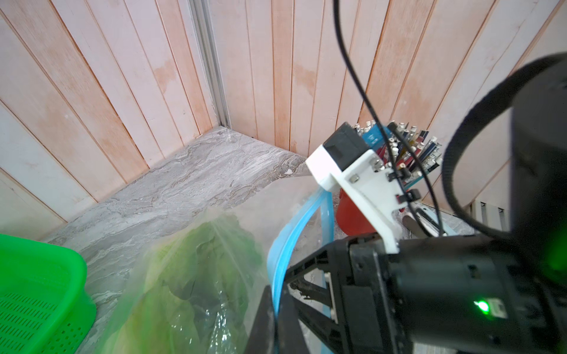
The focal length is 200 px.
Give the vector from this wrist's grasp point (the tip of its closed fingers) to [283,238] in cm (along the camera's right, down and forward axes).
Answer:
(0.3, -2.1, 1.2)

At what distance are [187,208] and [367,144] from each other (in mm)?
395

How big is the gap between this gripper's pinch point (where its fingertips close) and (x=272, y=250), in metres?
0.019

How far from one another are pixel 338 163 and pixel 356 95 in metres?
0.357

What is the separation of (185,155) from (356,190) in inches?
20.66

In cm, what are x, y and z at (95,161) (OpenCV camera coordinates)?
(-40.9, -4.1, 44.2)

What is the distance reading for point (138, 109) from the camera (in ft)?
1.573

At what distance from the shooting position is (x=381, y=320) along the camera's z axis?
0.095 m

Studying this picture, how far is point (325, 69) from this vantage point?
0.447m

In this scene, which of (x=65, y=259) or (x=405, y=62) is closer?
(x=65, y=259)

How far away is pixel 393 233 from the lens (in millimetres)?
120

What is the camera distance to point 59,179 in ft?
1.310

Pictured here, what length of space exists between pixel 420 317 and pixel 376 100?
422mm

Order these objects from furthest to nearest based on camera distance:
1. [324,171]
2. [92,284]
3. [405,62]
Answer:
[405,62]
[92,284]
[324,171]

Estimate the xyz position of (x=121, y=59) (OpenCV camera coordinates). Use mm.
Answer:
(-336, -245, 425)

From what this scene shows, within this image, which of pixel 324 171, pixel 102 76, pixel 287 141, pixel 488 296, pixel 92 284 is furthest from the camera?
pixel 287 141

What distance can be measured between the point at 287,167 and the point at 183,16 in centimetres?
44.2

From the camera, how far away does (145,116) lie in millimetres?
498

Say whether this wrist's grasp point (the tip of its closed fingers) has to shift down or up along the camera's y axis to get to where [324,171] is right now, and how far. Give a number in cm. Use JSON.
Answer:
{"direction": "up", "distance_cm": 5.7}

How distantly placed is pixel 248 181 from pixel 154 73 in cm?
34.0

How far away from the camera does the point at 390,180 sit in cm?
14.2

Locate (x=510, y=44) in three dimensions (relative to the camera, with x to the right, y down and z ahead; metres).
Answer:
(0.345, -0.191, 0.296)

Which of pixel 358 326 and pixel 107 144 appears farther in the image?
pixel 107 144

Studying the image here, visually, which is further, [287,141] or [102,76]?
[287,141]

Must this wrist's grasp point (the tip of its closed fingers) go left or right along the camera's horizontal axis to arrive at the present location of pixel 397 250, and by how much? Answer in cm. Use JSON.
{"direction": "right", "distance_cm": 6.8}

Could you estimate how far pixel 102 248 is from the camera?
368mm

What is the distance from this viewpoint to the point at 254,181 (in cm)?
47.9
